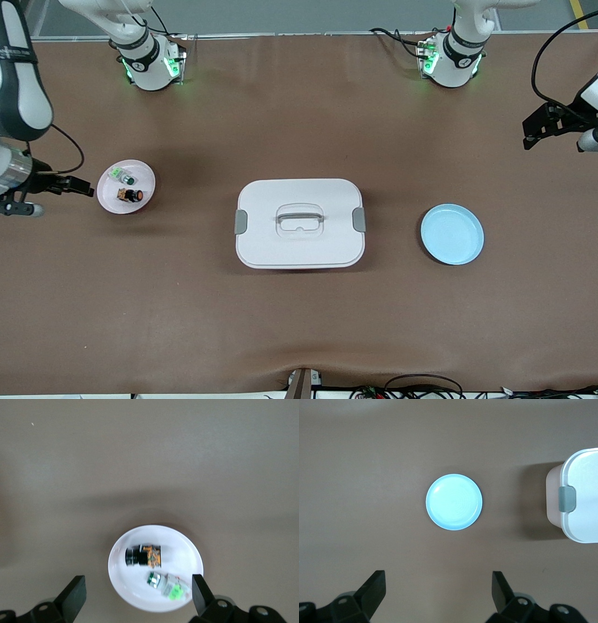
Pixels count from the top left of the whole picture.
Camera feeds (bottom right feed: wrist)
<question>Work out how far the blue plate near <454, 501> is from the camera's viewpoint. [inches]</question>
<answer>approximately 23.9in</answer>
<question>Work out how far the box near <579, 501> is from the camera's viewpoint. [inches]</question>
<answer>approximately 17.6in</answer>
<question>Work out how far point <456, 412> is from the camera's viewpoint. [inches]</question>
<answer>approximately 22.8in</answer>
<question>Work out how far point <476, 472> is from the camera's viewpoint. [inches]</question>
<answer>approximately 23.6in</answer>
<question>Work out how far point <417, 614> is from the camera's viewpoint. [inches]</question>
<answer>approximately 26.2in</answer>
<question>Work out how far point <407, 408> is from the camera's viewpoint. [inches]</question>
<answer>approximately 23.0in</answer>
